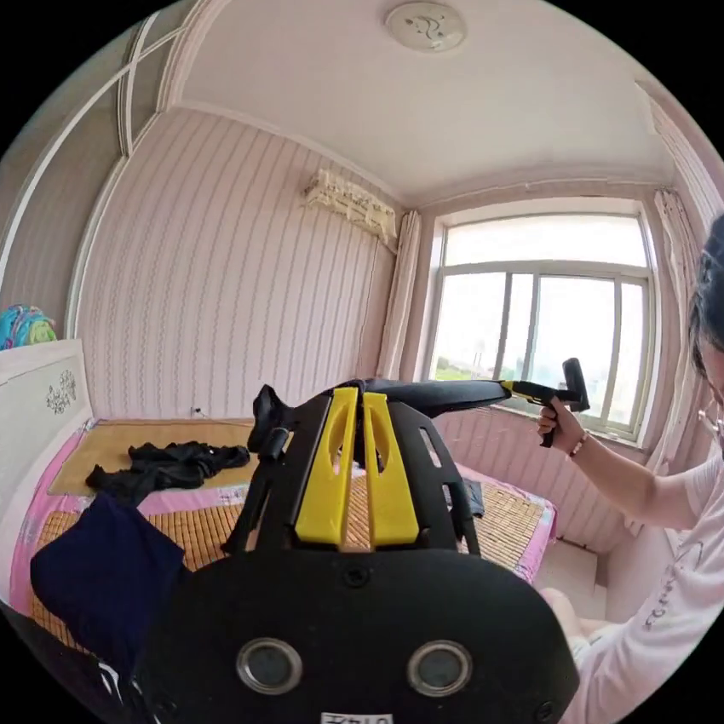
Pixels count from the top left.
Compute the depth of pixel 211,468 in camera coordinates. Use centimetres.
Looks like 84.3 centimetres.
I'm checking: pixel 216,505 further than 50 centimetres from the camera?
yes
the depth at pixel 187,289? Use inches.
Its depth is about 51.5 inches.
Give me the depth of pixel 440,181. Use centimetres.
The depth is 196.3 centimetres.
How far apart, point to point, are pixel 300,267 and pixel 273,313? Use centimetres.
They're about 43.5 centimetres apart.
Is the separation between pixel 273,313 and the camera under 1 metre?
no
